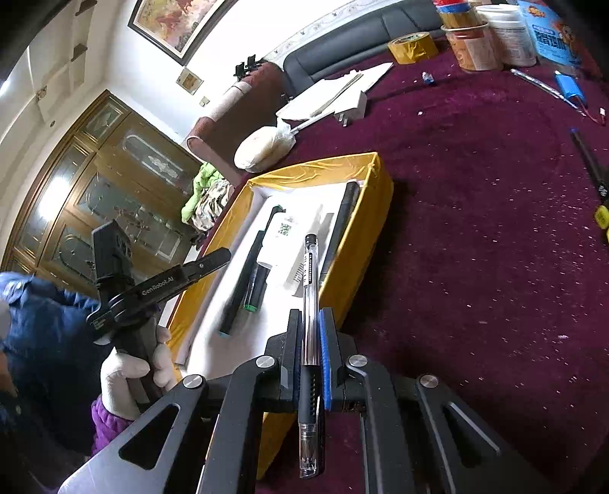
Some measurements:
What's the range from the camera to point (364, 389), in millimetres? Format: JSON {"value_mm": 64}
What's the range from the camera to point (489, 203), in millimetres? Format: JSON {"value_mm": 138}
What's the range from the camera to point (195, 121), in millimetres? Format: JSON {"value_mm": 2327}
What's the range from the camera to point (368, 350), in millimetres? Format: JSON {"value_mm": 152}
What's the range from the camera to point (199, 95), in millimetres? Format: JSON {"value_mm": 1911}
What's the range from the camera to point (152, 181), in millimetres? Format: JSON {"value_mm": 2492}
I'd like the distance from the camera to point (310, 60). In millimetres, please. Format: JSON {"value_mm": 1124}
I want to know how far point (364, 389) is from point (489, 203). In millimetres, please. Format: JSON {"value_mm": 169}
